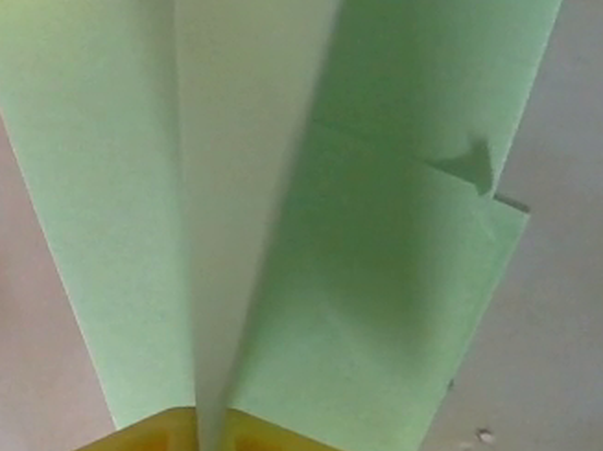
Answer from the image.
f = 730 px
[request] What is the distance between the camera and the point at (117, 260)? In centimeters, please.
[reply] 10.9 centimeters
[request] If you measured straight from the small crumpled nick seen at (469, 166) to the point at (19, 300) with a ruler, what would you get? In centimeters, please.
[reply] 7.7 centimeters
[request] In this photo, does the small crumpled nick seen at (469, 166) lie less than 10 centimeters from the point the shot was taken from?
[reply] yes
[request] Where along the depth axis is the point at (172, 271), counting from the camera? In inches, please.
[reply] 4.1 inches
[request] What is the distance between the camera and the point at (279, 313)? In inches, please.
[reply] 3.9 inches
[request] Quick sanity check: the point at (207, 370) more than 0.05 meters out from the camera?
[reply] yes
